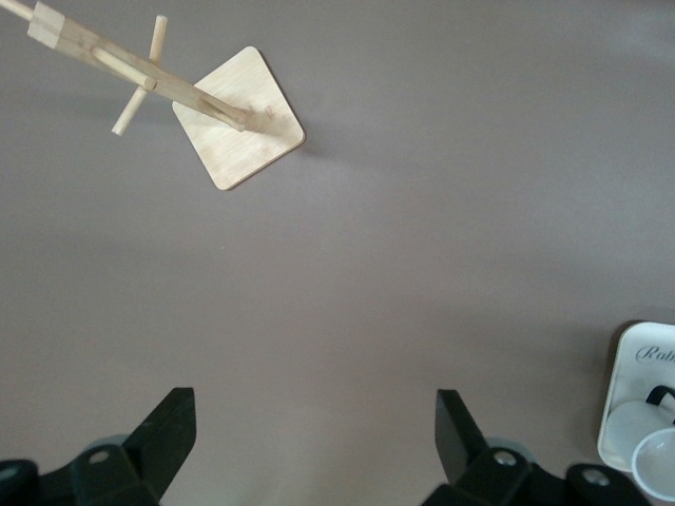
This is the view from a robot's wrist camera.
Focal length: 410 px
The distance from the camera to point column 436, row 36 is 56 cm.
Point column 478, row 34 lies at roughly 55 cm from the camera.
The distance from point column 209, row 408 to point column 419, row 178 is 51 cm.
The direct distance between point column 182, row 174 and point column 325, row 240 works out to 26 cm.
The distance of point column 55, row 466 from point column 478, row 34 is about 103 cm.
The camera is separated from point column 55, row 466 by 77 cm.
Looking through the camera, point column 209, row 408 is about 70 cm away.
